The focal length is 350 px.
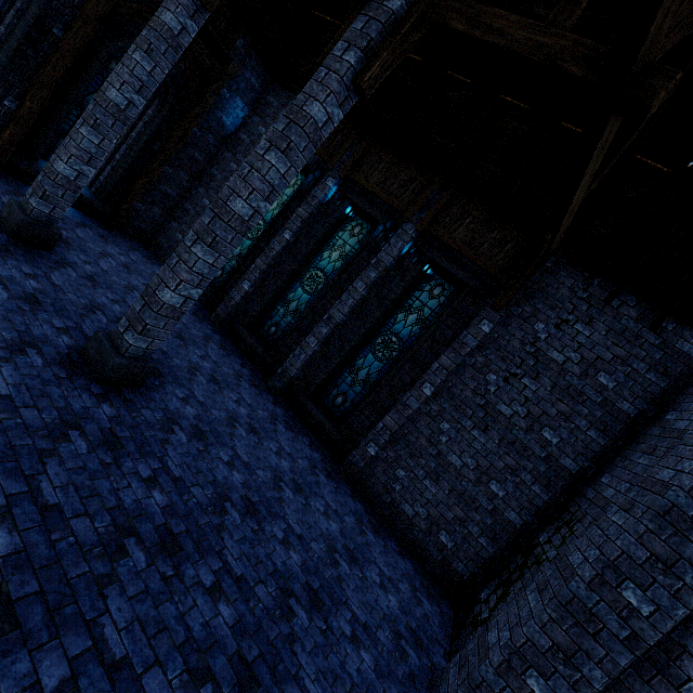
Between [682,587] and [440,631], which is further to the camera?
[440,631]

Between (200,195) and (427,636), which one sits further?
(200,195)

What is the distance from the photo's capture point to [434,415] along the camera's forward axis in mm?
7977

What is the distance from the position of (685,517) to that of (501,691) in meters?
2.88

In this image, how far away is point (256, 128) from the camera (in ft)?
37.7

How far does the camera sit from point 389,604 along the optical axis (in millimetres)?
5672

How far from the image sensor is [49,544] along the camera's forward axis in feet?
9.89

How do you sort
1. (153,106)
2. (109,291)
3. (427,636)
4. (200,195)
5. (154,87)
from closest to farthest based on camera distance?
(427,636)
(154,87)
(109,291)
(153,106)
(200,195)

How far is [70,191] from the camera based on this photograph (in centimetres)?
667

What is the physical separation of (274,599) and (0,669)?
256cm

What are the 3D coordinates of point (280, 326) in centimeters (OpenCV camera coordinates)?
(-196, -60, 1035)

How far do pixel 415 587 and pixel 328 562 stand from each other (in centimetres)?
236

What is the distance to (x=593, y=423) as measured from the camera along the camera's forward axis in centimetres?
690

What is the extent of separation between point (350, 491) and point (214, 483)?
3.82 meters

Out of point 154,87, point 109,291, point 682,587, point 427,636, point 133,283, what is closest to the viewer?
point 682,587

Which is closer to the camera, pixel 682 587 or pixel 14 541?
pixel 14 541

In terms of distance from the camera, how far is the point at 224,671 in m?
3.18

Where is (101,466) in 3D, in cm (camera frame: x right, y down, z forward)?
(-282, 138, 398)

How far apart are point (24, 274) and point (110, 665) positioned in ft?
20.0

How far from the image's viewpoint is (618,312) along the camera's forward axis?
708 cm

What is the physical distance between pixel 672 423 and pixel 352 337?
21.3 ft

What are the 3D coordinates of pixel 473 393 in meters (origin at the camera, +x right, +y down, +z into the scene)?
(2.85, 1.06, 7.77)

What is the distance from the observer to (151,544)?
3.66 m
